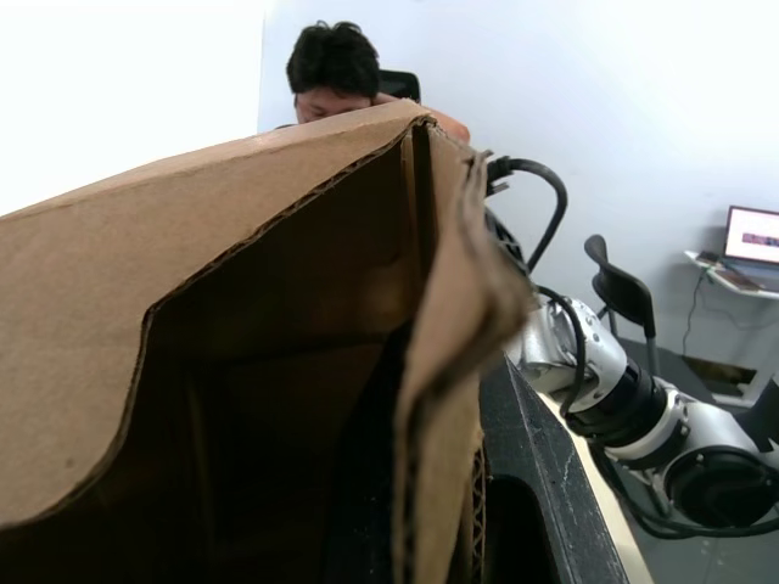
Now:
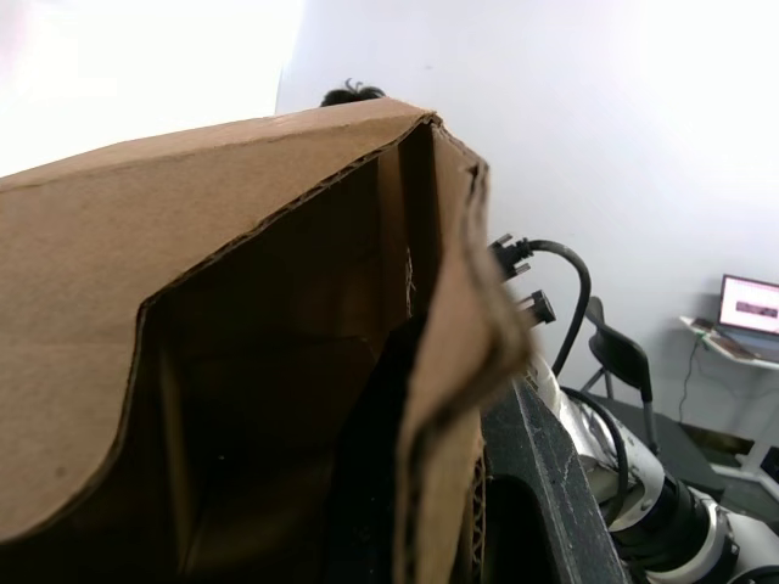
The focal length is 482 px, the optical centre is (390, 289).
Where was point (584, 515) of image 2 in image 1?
on the gripper
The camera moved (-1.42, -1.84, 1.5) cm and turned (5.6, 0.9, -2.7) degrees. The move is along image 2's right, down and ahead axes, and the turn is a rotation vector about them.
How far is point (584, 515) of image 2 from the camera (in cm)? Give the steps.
In image 1: it moves with the camera, so can't triangulate
Estimated depth ≈ 6.0 cm
